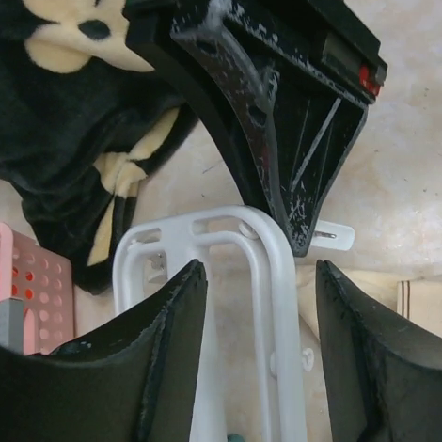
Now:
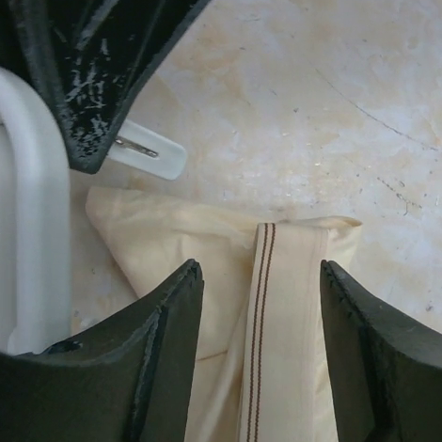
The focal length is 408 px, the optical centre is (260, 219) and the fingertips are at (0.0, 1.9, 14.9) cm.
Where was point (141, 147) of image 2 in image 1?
[325, 233]
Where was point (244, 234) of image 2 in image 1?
[392, 290]
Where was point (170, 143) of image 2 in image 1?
[342, 227]
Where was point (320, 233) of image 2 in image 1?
out of view
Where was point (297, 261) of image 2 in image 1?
[431, 309]
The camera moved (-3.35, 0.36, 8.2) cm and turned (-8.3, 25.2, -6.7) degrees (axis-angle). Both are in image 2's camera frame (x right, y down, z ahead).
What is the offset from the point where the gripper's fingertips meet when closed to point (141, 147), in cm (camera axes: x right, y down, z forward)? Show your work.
Match in image 1: (325, 233)
Lens distortion: too large to triangulate
Depth by eye ≈ 14.3 cm
Right of the camera = (x - centre x) × depth / focal length = (141 - 260) × 14.3 / 408 = -4.2 cm
Down from the camera = (y - centre y) × depth / focal length = (147 - 219) × 14.3 / 408 = -2.5 cm
From the fingertips = (right, down, depth) - fingertips = (-4.2, -2.5, 14.3) - (0.0, 1.9, 14.9) = (-4.2, -4.4, -0.6) cm
Would closing now pinch that exact spot? no
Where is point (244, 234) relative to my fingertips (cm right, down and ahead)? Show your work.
Match in image 1: (392, 290)
Lens distortion: small
With the camera's turn undone = (392, 290) rotated by (8.3, -25.2, 6.7) degrees = (202, 232)
Parallax in x = 202 - 244 = -42 px
Pixels from centre = 202 - 260 = -58 px
Depth = (focal length × move right - pixels from centre × move ahead) / parallax = (408 × (-3.35) - (-58) × 8.2) / (-42) = (-1366.8 - (-475.6)) / (-42) = -891.2 / (-42) = 21.2 cm
Right of the camera = (x - centre x) × depth / focal length = (244 - 260) × 21.2 / 408 = -0.8 cm
Down from the camera = (y - centre y) × depth / focal length = (234 - 219) × 21.2 / 408 = 0.8 cm
From the fingertips = (right, down, depth) - fingertips = (-0.8, 0.8, 21.2) - (0.0, 1.9, 14.9) = (-0.8, -1.1, 6.3) cm
Would closing now pinch that exact spot? no
